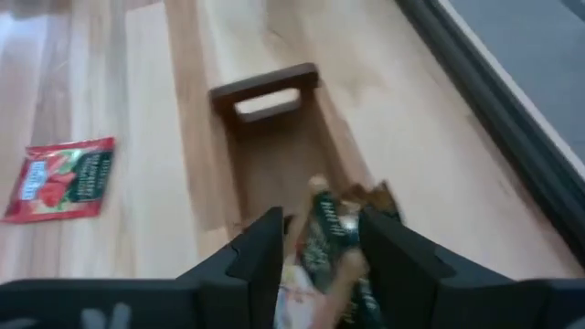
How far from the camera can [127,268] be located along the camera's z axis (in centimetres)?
20.1

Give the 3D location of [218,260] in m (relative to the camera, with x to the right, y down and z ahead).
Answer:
(-0.017, 0.021, 0.066)

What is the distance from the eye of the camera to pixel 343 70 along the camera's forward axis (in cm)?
26.0

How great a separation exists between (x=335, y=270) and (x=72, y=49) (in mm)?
353

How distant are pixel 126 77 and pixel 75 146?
0.261 ft

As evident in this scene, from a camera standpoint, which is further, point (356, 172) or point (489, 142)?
point (489, 142)

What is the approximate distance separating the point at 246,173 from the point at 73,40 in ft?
0.848

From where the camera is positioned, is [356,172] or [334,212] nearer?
[334,212]

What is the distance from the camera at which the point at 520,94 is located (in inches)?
8.73

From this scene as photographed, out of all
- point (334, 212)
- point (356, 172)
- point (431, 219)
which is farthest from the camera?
point (431, 219)

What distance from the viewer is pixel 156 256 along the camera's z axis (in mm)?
203

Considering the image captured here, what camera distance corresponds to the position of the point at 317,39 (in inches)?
11.00

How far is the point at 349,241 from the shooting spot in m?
0.101

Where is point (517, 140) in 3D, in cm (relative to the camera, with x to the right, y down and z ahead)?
(15.4, -1.8, 20.3)

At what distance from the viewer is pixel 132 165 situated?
23.6 centimetres

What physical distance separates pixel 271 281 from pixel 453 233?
0.159 m

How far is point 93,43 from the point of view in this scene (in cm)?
30.5

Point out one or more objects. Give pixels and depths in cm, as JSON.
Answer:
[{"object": "tea packet", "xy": [326, 228], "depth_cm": 10.8}]
